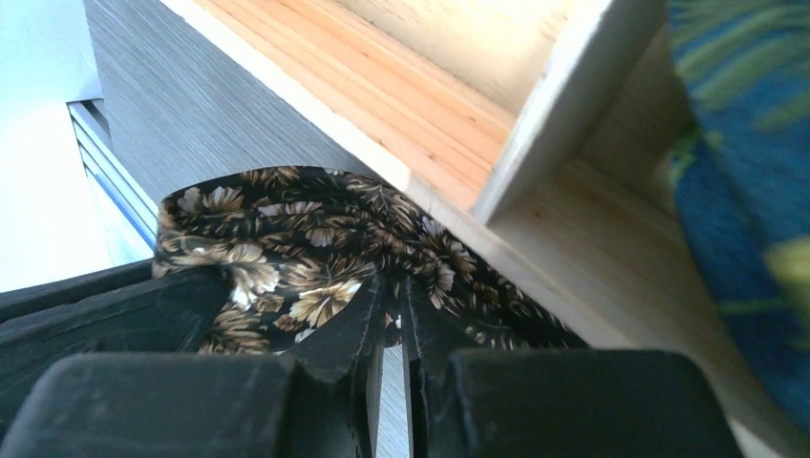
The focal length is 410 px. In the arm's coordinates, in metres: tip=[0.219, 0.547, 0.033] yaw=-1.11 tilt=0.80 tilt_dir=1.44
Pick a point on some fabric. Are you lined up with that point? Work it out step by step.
Fabric: at (299, 228)
Going straight down, the gripper lands at: (411, 271)
Gap right in the image ~ -0.018 m
Gap up in the image ~ 0.025 m
Image right, in the arm's axes = (cos(yaw), sin(yaw)) = (cos(-1.11), sin(-1.11)) = (0.445, -0.896)
Image up, in the arm's axes = (-sin(yaw), cos(yaw)) = (0.896, 0.445)
Move = gap right * image right + gap up * image up = -0.018 * (0.445, -0.896) + 0.025 * (0.896, 0.445) = (0.014, 0.027) m
Target = tip + move = (0.219, 0.547) + (0.014, 0.027) = (0.233, 0.574) m
Distance to move = sqrt(0.014**2 + 0.027**2) = 0.030 m
Lined up (within 0.02 m)? 0.030 >= 0.02, so no
